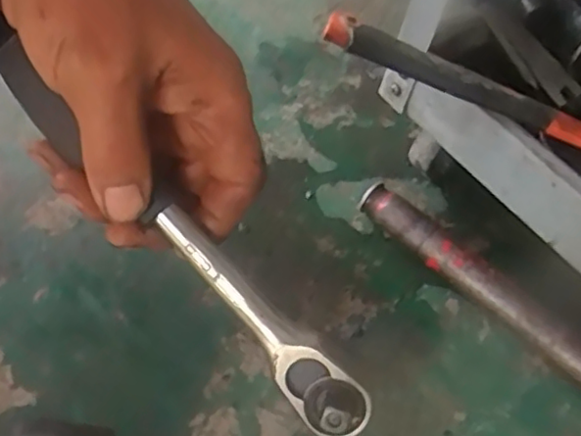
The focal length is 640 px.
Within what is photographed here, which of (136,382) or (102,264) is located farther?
(102,264)

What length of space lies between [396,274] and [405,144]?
151 millimetres

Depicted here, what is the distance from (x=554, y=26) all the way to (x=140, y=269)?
373mm

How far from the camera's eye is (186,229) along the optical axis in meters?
0.245

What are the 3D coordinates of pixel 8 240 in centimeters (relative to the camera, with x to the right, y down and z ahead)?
(-23.8, 1.9, 53.1)

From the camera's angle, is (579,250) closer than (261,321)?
No

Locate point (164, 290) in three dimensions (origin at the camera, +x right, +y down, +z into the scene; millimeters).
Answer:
(-102, 59, 512)

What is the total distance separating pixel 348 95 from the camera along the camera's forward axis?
0.672m

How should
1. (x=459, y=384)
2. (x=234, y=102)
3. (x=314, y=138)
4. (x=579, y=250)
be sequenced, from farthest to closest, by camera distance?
(x=314, y=138)
(x=459, y=384)
(x=579, y=250)
(x=234, y=102)

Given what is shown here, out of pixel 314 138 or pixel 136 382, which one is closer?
pixel 136 382

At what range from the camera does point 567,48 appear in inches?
18.93

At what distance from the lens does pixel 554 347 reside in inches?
19.82

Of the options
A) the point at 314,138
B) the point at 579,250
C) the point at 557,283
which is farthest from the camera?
the point at 314,138

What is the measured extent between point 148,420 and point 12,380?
0.347 ft

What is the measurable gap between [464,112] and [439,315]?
17.1 cm

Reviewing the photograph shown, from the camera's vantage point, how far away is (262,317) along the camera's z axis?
0.246 meters

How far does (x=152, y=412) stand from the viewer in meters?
0.468

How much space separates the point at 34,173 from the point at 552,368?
0.475 meters

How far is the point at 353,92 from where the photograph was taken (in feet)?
2.201

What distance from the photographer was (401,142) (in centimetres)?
63.6

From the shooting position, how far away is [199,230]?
0.812ft

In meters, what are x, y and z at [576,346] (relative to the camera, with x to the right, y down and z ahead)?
(0.219, 0.098, 0.494)

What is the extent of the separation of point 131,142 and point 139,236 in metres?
0.041
